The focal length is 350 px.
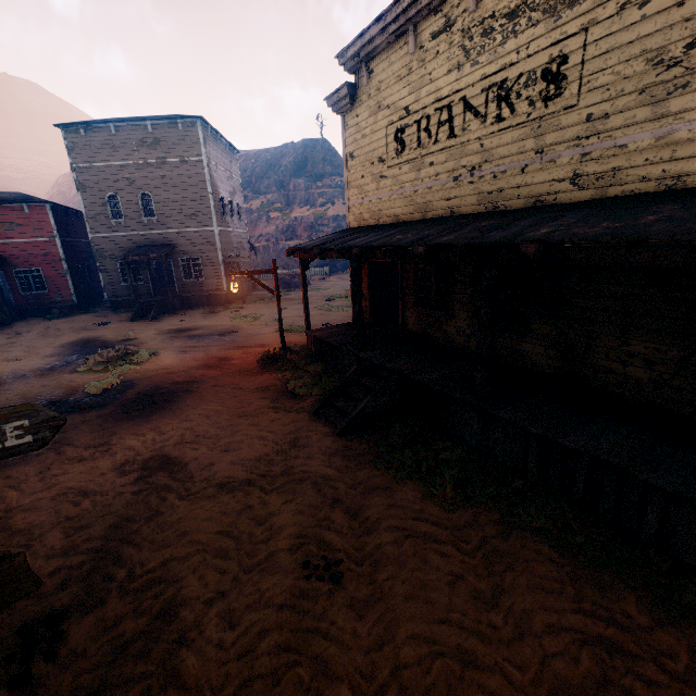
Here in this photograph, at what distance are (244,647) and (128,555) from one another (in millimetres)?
2208

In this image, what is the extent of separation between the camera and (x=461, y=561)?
4.30 metres

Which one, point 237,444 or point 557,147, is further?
point 237,444

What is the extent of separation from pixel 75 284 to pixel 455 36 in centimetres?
2602

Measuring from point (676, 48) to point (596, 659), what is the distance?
7.21m

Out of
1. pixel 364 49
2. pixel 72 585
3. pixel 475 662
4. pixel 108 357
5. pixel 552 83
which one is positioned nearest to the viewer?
pixel 475 662

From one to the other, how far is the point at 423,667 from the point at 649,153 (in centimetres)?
701

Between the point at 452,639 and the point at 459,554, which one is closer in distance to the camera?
the point at 452,639

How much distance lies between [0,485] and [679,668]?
387 inches

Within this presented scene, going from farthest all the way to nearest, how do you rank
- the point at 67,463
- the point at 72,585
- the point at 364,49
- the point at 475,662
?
the point at 364,49 → the point at 67,463 → the point at 72,585 → the point at 475,662

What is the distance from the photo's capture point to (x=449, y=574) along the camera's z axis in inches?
163

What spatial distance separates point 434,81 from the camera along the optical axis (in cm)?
778

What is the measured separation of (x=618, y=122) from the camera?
5.20 meters

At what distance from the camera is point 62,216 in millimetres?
23000

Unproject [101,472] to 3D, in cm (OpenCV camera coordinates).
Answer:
(-458, 232, 647)

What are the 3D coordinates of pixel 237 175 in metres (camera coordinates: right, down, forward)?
(-8.83, -13.78, 27.83)

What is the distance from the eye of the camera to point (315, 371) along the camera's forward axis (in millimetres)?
10703

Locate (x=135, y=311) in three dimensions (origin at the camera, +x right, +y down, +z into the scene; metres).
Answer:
(-12.56, -2.15, 20.56)

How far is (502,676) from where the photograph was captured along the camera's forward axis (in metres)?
3.16

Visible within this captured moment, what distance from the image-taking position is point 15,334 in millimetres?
18750

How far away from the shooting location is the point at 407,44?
26.9 ft

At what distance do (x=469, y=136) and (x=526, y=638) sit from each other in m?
8.34
